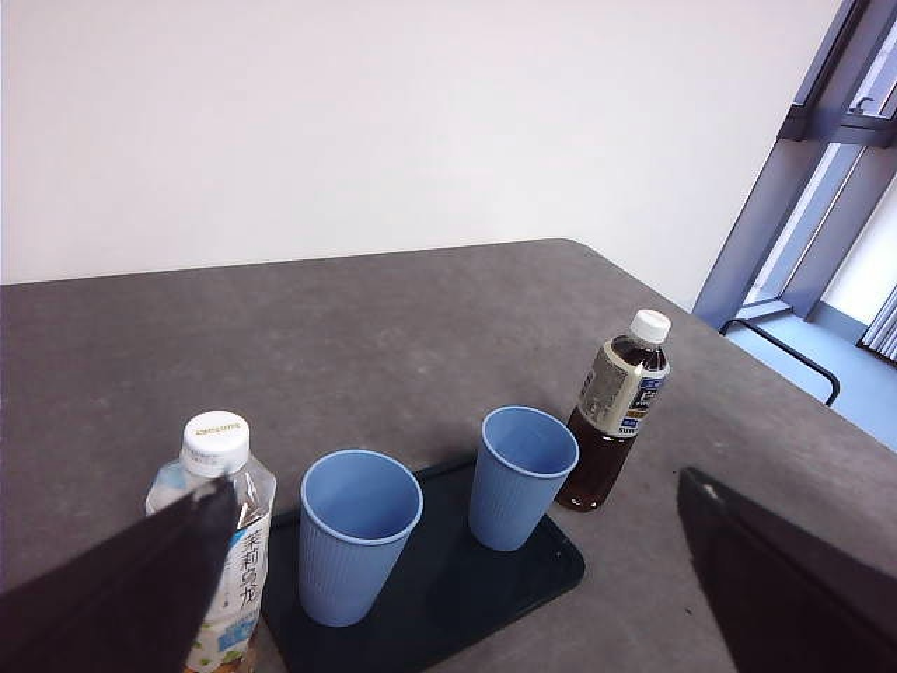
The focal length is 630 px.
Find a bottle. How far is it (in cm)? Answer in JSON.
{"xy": [631, 368], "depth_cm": 54.9}
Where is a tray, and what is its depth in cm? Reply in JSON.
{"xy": [453, 589], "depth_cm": 51.4}
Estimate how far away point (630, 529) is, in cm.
62.7
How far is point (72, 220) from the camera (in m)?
0.705
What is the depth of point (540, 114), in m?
1.028
